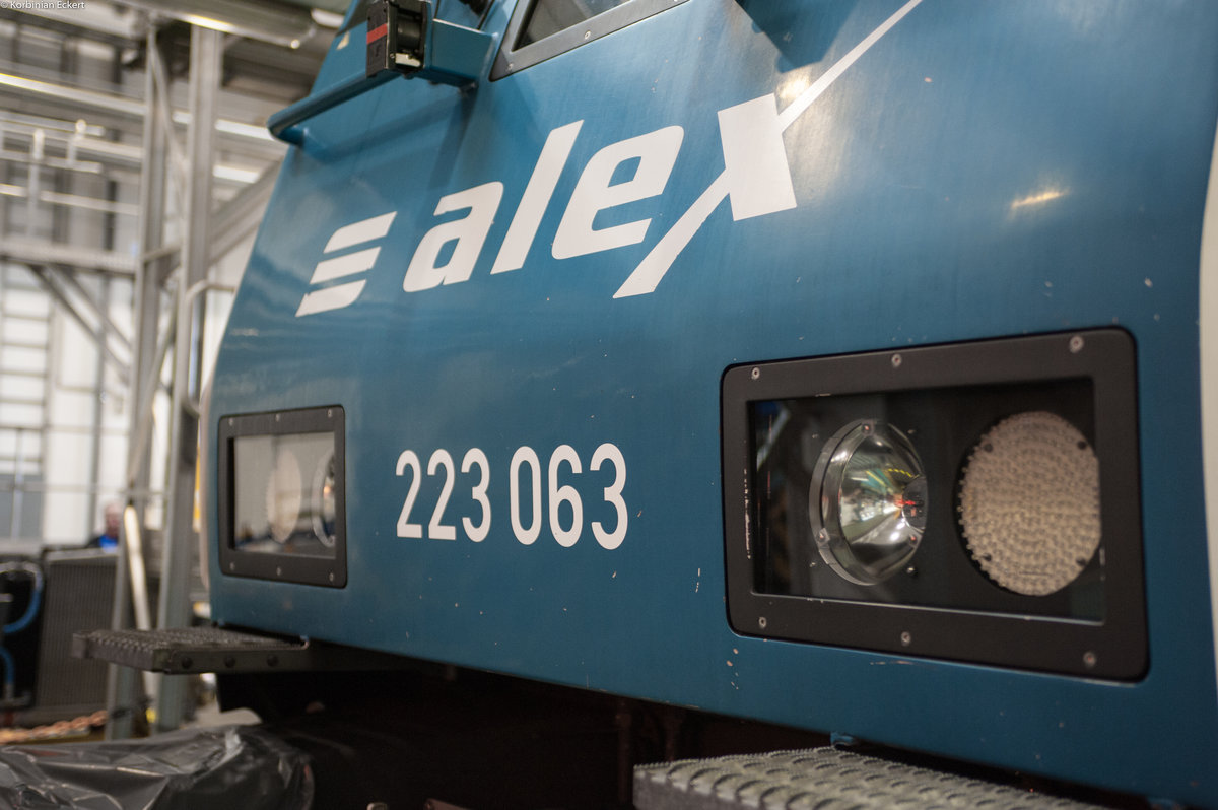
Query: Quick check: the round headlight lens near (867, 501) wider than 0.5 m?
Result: No
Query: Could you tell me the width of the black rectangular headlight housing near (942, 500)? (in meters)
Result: Close to 0.51 m.
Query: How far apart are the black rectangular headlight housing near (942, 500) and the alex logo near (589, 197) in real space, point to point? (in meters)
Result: Best guess: 0.76 m.
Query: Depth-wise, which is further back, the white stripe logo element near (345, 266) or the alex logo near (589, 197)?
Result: The white stripe logo element, by depth.
